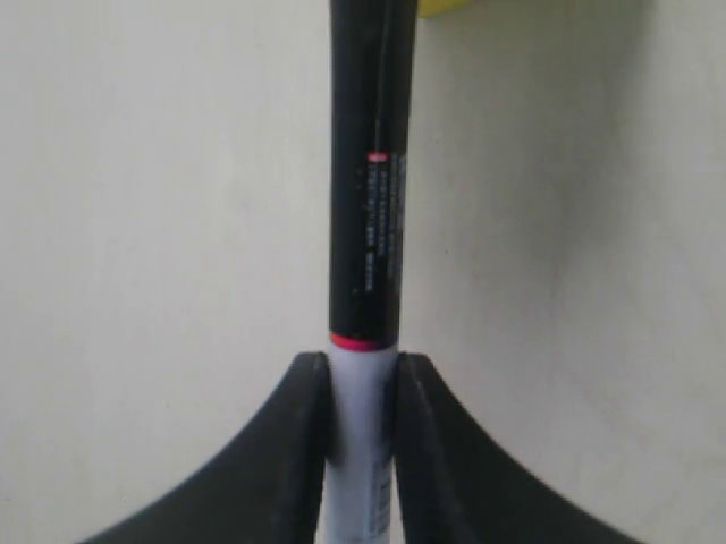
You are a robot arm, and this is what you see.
Is the camera more than 2.7 in away from the marker at 370,204? (yes/no)
Yes
Give me the range from the camera to the spot at 210,167.
8.1 in
Can you tell how far the spot at 36,481 is from the camera?
12.0 in
Camera-to-spot at 579,130 range?
5.5 in
Which sits further from the lens, the spot at 82,482 or the spot at 304,203?
The spot at 82,482
